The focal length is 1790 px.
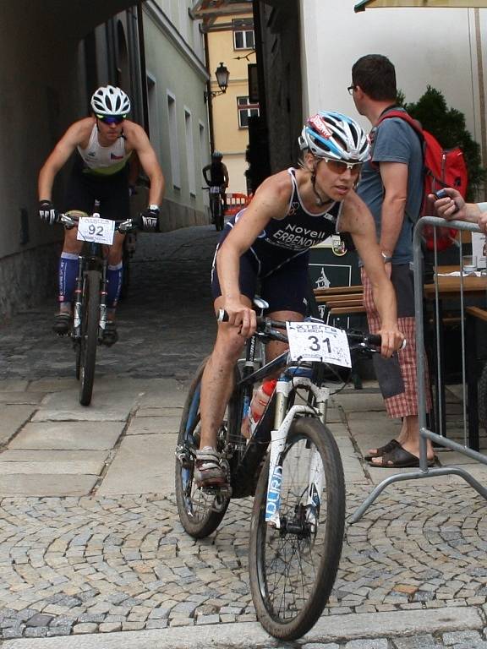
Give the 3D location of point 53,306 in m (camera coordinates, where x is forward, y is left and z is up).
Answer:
(18.80, 2.00, 0.19)

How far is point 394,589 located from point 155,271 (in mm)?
17485

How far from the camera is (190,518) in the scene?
23.9ft

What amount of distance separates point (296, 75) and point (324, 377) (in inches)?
631

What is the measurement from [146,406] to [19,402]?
837mm

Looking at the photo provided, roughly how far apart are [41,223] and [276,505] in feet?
48.6

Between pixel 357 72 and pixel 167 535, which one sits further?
pixel 357 72

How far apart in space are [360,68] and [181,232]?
94.4ft

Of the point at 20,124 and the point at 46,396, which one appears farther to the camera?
the point at 20,124

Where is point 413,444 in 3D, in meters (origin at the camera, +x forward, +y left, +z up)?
(9.01, -0.86, -0.60)

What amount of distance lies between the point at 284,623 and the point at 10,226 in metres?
12.7

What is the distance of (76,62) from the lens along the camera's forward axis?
25.8 meters

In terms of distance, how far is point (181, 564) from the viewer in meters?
6.79

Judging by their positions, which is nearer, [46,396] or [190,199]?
[46,396]

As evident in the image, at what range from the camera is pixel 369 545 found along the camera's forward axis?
7.02 meters

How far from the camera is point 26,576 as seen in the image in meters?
6.61

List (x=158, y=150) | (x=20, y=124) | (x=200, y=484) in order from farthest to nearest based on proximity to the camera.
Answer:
1. (x=158, y=150)
2. (x=20, y=124)
3. (x=200, y=484)

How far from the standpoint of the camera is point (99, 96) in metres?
11.5

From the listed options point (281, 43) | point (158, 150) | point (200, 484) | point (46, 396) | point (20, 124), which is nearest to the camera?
point (200, 484)

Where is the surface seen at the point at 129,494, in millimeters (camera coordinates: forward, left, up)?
(8295, 528, -790)

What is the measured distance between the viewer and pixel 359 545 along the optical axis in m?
7.03

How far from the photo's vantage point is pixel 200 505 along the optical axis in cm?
725

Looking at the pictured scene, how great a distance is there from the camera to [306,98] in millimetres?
13018
